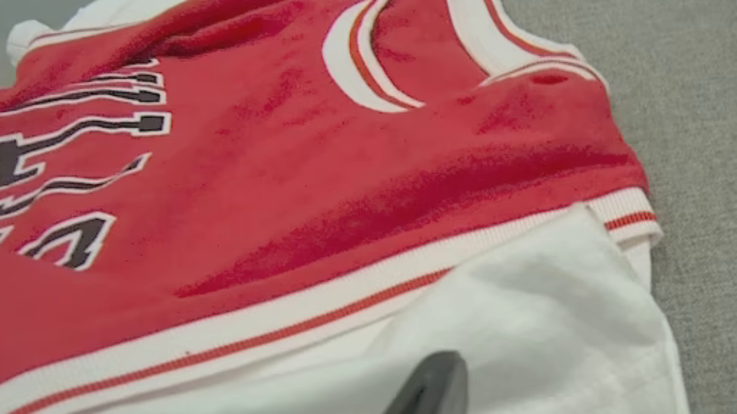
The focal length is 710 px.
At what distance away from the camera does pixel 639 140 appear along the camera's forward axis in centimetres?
21.0

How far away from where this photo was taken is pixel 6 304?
0.211m

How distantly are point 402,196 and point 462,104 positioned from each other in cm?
3.8

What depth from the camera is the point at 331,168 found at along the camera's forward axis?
8.95 inches

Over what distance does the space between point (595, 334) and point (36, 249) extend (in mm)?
173

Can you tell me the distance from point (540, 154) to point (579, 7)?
0.129 meters

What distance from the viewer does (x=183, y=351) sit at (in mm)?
182

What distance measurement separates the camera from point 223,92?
0.290m

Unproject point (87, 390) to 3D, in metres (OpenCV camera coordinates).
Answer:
(-0.060, 0.041, 0.174)

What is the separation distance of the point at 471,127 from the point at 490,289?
0.070 meters

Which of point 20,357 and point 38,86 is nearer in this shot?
point 20,357

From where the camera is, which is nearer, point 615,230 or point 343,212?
point 615,230

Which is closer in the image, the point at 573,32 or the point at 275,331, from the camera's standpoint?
the point at 275,331

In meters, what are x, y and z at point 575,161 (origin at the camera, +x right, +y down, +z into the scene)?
(0.054, -0.013, 0.187)

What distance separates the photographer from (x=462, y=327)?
147 mm

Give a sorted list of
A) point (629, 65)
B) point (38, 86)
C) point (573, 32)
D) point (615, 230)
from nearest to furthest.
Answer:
point (615, 230) < point (629, 65) < point (573, 32) < point (38, 86)

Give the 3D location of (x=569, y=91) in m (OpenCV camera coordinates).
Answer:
(0.054, -0.032, 0.194)

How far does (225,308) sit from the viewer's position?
0.192m

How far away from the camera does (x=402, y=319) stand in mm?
156

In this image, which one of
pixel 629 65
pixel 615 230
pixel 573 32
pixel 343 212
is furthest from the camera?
pixel 573 32

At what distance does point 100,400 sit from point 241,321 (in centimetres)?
3.4

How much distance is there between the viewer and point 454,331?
0.147 metres

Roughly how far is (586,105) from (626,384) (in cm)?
8.5
